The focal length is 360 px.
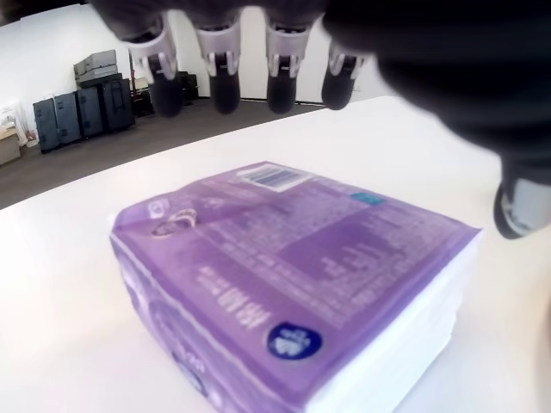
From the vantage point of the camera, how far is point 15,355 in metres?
0.149

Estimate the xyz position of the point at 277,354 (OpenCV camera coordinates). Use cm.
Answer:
(0.1, 3.1, 7.2)

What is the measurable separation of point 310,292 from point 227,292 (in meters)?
0.022

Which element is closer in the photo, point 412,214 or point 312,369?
point 312,369

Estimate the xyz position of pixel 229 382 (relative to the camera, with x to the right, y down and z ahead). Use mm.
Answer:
(-12, 47, 88)

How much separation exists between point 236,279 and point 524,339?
0.502 ft

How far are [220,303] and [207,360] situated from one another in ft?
0.072

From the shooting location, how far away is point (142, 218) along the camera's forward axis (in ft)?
0.458

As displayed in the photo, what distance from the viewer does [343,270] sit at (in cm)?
9.3

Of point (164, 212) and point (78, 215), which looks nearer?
point (164, 212)

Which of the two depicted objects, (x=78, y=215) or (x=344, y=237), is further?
(x=78, y=215)

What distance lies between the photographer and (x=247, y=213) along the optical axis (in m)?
0.124

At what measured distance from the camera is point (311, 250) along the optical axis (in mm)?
101

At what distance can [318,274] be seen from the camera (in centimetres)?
9.2

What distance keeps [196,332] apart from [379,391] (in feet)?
0.181

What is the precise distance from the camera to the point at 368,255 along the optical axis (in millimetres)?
98

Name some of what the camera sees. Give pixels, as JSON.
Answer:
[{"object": "white wall", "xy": [52, 44]}]

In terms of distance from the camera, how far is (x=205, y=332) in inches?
3.45
